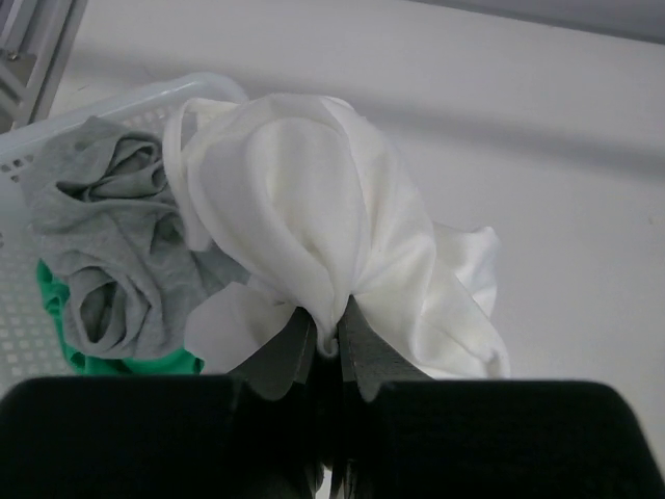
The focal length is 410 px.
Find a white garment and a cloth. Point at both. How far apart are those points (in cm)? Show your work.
White garment: at (285, 179), depth: about 14.0 cm
Cloth: at (105, 228), depth: about 25.8 cm
Offset in the image plane: about 13.0 cm
Depth offset = 25.8 - 14.0 = 11.8 cm
Total distance = sqrt(offset in the image plane^2 + depth offset^2) = sqrt(13.0^2 + 11.8^2) = 17.6 cm
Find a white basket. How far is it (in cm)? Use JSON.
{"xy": [31, 353], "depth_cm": 30.9}
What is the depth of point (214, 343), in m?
0.14
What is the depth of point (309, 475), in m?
0.08
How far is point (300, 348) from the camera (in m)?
0.09
